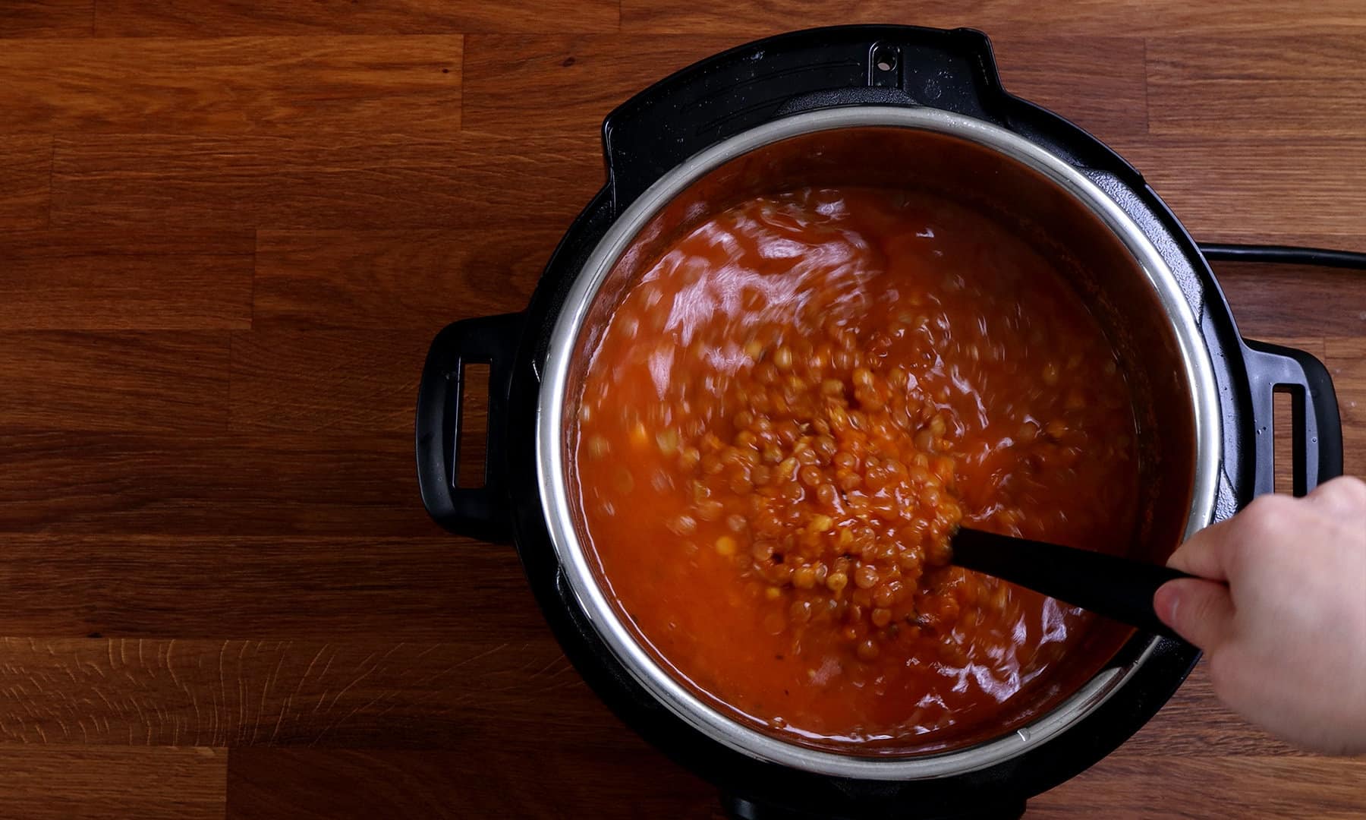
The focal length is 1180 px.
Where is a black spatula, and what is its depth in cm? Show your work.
Position in the image: (1070, 574)
Edge pixels: (952, 541), (1179, 637)
Size in pixels = √((1179 - 952)² + (637 - 541)²) = 246 px
Real size ≈ 7.2 cm
Depth = focal length · real size / size in pixels = 1180 · 7.2 / 246 = 34.5 cm
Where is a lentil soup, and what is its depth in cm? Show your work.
Position in the image: (850, 466)
Edge pixels: (756, 200), (948, 741)
Size in pixels = √((948 - 756)² + (741 - 200)²) = 574 px
Real size ≈ 21.4 cm
Depth = focal length · real size / size in pixels = 1180 · 21.4 / 574 = 44.0 cm
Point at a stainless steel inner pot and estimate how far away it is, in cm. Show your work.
Position in the image: (973, 182)
Edge pixels: (541, 433), (1191, 313)
Size in pixels = √((1191 - 541)² + (433 - 313)²) = 661 px
Real size ≈ 23.6 cm
Depth = focal length · real size / size in pixels = 1180 · 23.6 / 661 = 42.1 cm
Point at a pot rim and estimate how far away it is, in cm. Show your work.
Position in the image: (580, 553)
Edge pixels: (628, 669), (1099, 187)
Size in pixels = √((1099 - 628)² + (669 - 187)²) = 674 px
Real size ≈ 23.3 cm
Depth = focal length · real size / size in pixels = 1180 · 23.3 / 674 = 40.8 cm
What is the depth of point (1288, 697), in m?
0.290
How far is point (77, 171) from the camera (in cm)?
55.4
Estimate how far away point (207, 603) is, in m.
0.534
